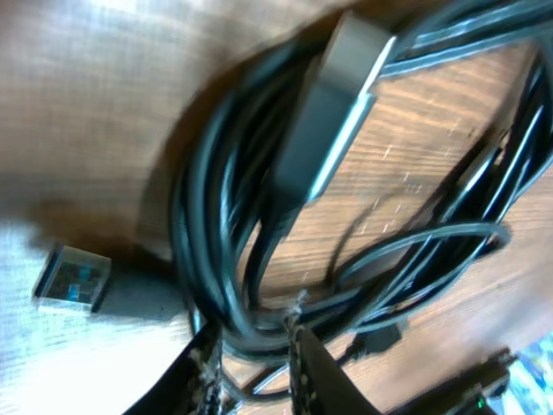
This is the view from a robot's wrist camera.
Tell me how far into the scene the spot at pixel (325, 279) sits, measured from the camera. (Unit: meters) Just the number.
0.154
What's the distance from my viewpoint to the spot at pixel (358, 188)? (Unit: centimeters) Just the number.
12.7
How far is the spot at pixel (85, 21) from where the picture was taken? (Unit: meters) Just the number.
0.059
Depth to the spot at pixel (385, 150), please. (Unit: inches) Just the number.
4.8
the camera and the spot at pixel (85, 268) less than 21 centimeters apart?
yep
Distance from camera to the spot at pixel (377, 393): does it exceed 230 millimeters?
yep
